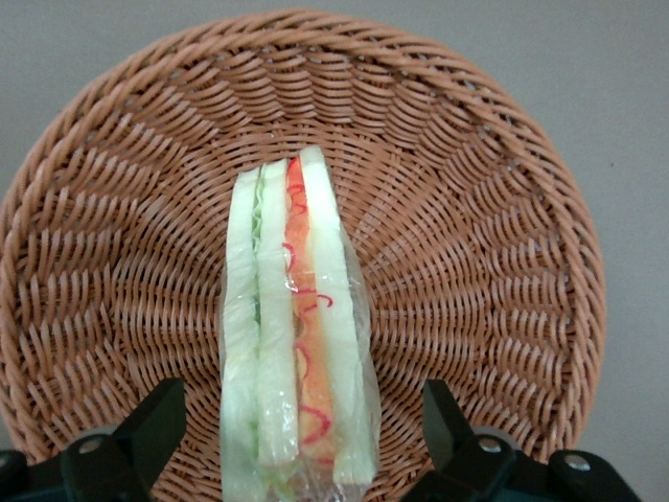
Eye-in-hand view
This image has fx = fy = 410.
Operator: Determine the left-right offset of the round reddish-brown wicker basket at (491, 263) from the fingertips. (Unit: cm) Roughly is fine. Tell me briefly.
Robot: It's 10 cm to the right.
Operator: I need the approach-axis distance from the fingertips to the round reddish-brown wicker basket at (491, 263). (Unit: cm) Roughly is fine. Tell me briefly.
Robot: Approximately 7 cm.
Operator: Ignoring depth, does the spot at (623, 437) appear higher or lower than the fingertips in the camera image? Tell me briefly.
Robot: In the camera image, the spot at (623, 437) appears lower than the fingertips.
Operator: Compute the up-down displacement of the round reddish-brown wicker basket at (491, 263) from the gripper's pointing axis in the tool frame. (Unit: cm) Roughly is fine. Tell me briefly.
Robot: Around 4 cm up, I think.
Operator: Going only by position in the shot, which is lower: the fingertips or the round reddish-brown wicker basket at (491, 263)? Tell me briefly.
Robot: The fingertips are lower in the shot.
